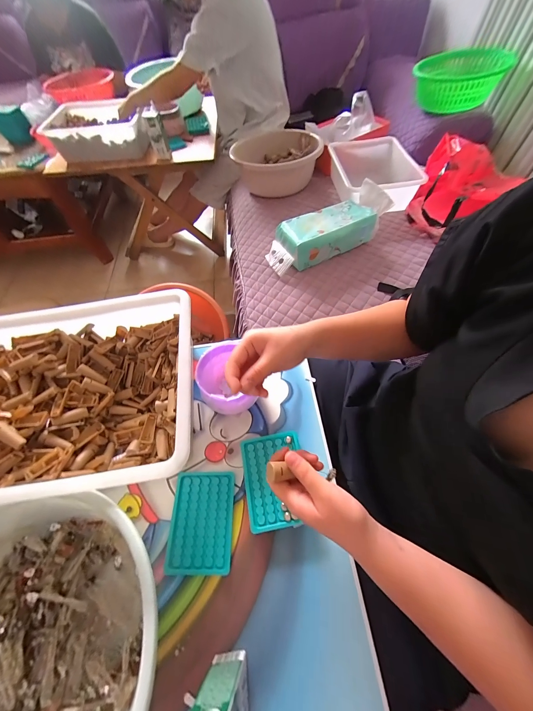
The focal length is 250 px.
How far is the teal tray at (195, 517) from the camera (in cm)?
38.2
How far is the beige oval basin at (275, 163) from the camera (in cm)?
95.0
